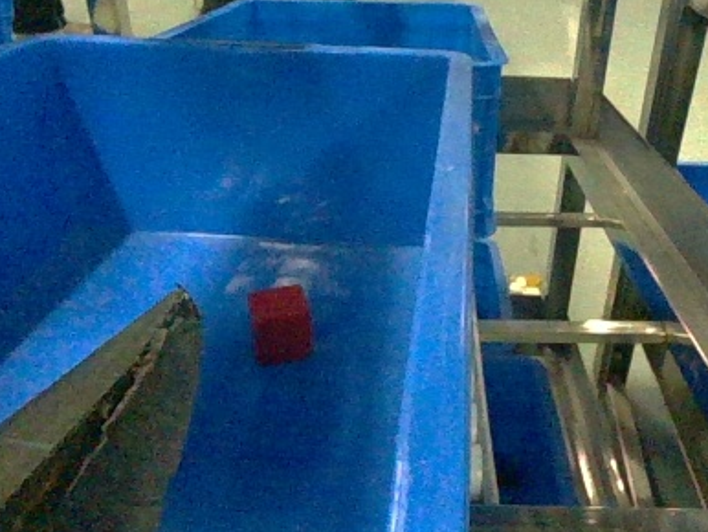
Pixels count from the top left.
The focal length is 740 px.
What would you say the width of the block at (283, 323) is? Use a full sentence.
The width across the block at (283, 323) works out to 3.5 cm.
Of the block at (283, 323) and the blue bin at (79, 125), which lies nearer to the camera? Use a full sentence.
Of the two, the block at (283, 323) and the blue bin at (79, 125), the one nearest the camera is the block.
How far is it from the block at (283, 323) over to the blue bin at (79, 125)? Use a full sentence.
The straight-line distance between the block at (283, 323) and the blue bin at (79, 125) is 27.1 cm.
